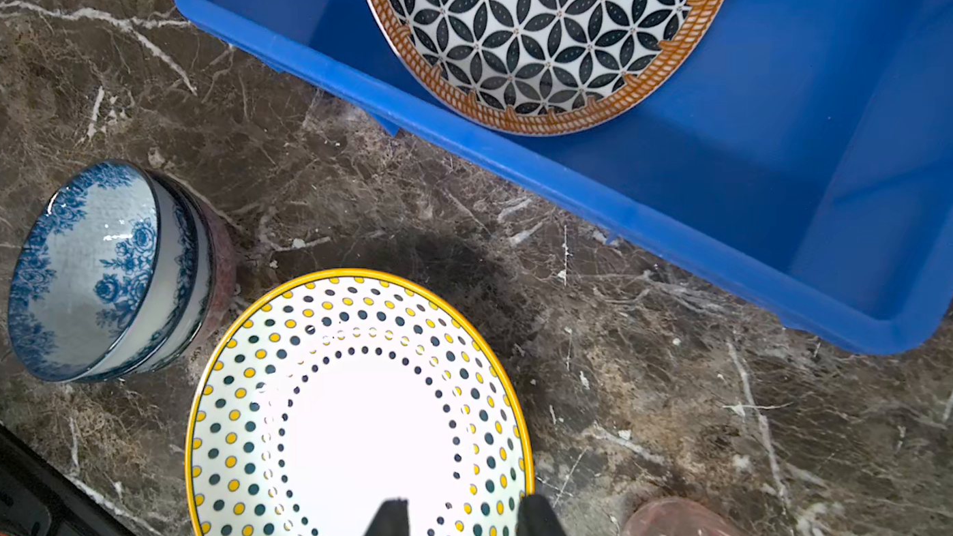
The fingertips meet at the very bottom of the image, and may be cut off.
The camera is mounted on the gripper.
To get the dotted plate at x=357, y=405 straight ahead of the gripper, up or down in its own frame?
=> Move the gripper down.
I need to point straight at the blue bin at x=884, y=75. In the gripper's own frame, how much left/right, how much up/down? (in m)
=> The gripper should go 0.229 m right and 0.060 m up.
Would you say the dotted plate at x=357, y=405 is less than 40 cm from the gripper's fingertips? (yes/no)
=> yes
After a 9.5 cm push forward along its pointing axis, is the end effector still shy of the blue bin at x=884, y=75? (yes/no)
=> yes
